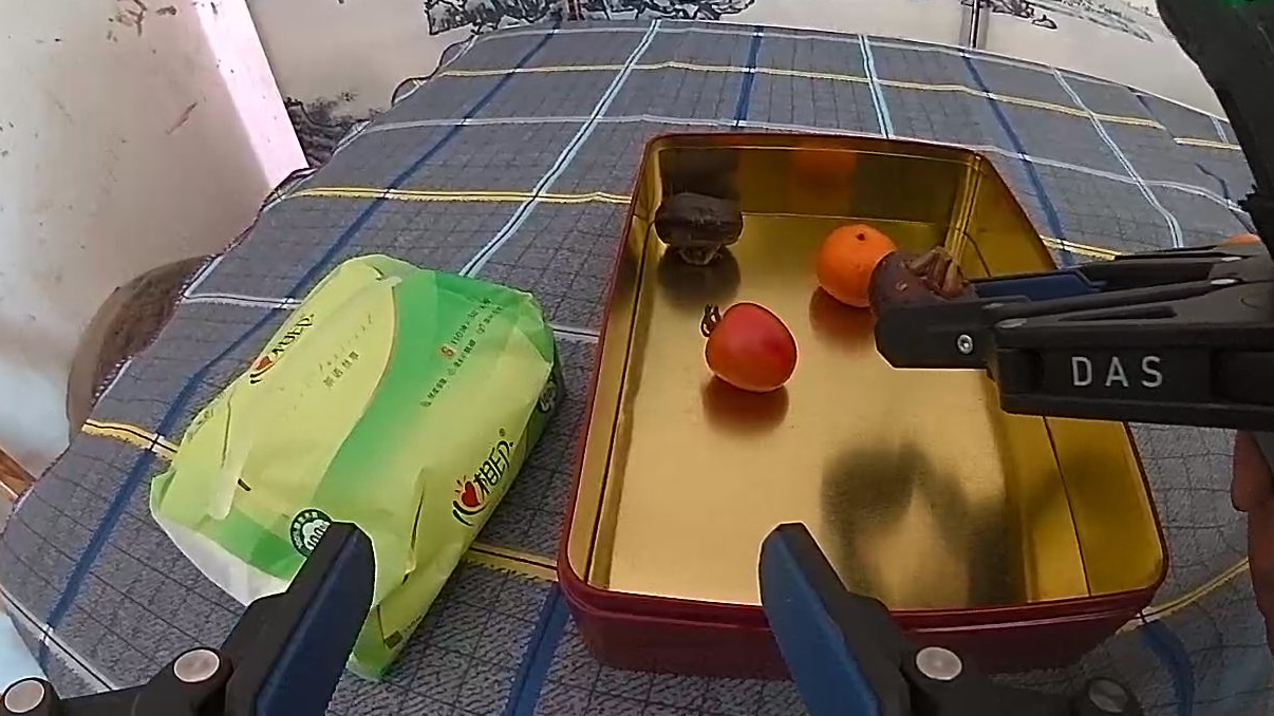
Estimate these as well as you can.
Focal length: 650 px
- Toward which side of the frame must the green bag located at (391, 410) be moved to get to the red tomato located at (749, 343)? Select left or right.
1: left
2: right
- 2
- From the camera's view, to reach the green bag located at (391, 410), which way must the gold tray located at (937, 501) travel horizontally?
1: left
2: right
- 1
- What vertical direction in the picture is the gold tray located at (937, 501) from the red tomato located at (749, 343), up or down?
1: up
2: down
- 2
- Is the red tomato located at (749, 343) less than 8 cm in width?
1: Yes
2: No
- 1
